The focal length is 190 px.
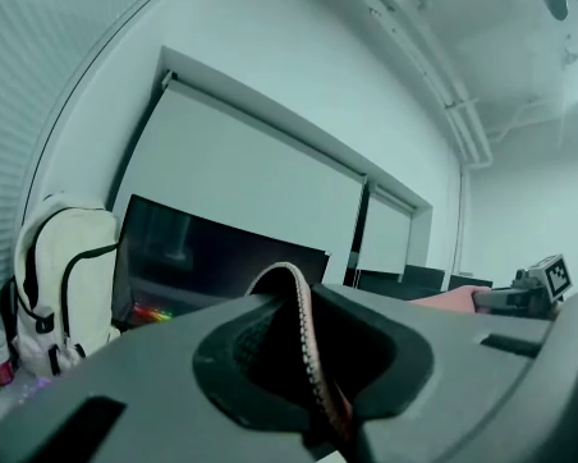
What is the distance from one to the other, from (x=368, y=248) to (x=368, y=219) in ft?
0.74

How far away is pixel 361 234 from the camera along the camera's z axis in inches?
53.47

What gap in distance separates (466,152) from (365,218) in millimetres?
2141

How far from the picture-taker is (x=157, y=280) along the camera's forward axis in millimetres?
464

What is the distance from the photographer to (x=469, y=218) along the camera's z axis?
7.135 feet

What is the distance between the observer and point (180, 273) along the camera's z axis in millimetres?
486

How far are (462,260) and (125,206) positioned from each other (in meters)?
3.38

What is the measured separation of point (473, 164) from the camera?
1.97 meters

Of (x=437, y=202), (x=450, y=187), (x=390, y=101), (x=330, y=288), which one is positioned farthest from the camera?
(x=450, y=187)

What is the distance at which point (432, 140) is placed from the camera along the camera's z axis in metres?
1.57

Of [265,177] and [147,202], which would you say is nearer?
[147,202]

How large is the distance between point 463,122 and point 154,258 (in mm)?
2783

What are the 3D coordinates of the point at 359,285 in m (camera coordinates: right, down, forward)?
(0.284, 0.229, 0.766)

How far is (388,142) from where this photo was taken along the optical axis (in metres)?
1.15

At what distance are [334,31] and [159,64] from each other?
1.14 metres

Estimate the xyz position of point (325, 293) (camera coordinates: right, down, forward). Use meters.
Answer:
(0.019, 0.034, 0.104)

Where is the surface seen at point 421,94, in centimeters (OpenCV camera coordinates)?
(142.7, -141.4, 145.6)

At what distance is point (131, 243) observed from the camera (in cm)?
42.1

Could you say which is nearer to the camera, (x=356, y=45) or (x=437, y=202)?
(x=356, y=45)

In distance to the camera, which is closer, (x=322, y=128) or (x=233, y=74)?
(x=233, y=74)

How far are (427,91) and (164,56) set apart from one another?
2394mm

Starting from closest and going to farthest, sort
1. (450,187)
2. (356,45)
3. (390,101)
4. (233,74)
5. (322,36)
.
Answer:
(233,74) < (322,36) < (356,45) < (390,101) < (450,187)

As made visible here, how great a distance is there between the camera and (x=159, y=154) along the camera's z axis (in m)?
0.68
